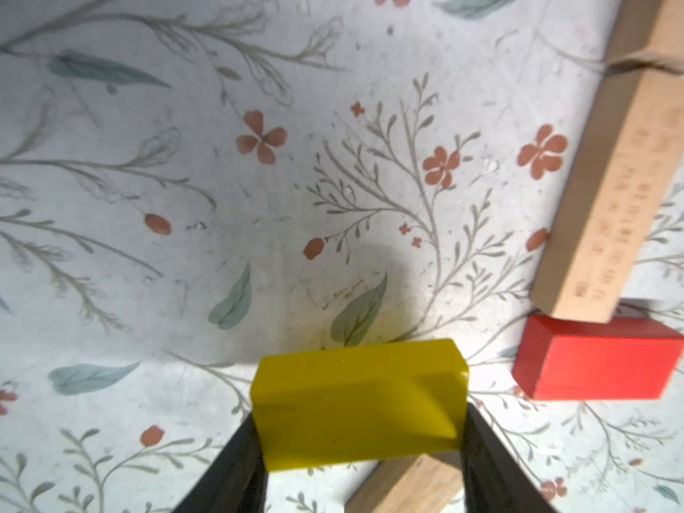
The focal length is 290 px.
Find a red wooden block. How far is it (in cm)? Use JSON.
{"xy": [579, 360], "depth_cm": 10.9}
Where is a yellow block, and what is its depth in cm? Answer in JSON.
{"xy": [370, 401], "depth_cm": 8.1}
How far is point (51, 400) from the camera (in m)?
0.105
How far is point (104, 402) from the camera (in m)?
0.107
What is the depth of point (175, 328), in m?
0.101
